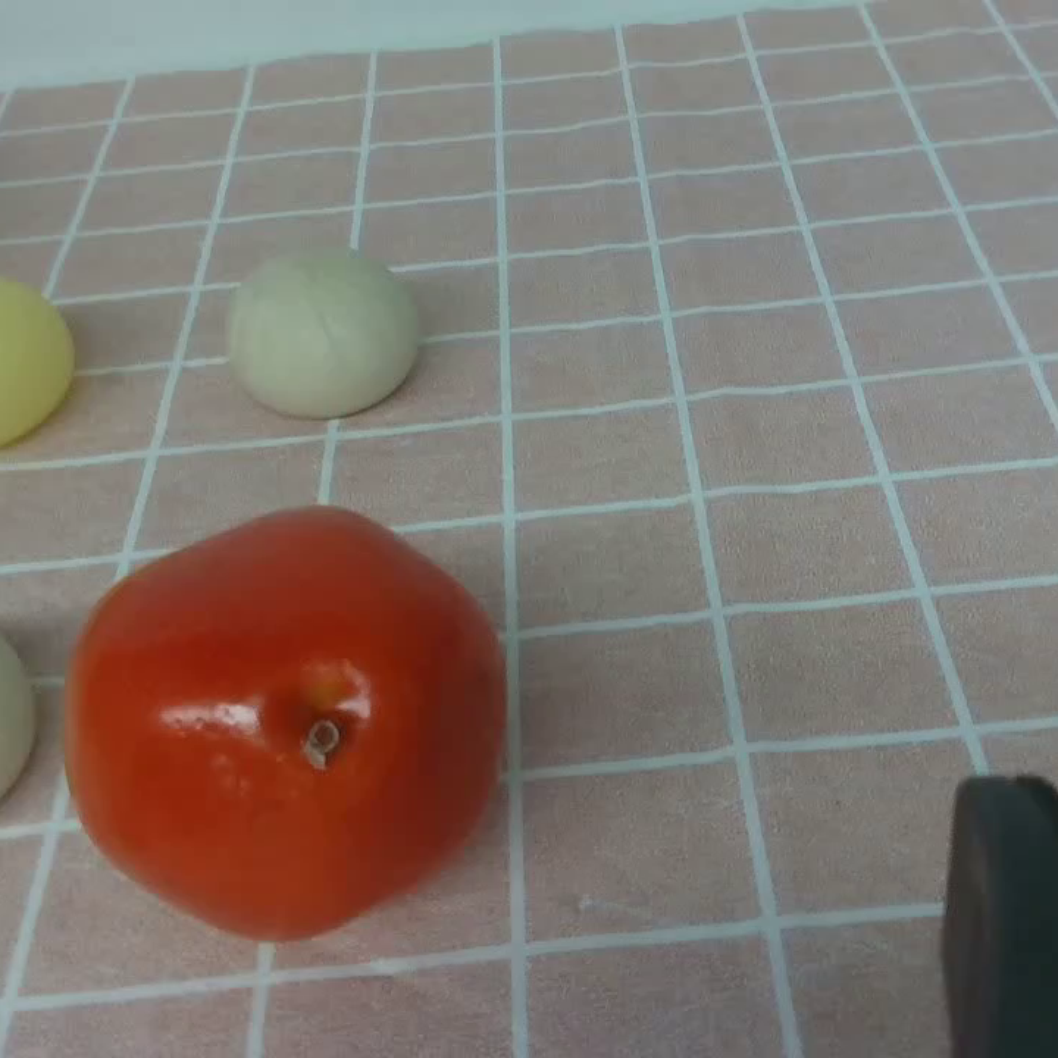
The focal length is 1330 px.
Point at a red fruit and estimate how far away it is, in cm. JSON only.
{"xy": [288, 722], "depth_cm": 21.2}
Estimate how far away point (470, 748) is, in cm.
23.7
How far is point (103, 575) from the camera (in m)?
0.334
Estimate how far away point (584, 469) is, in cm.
35.0
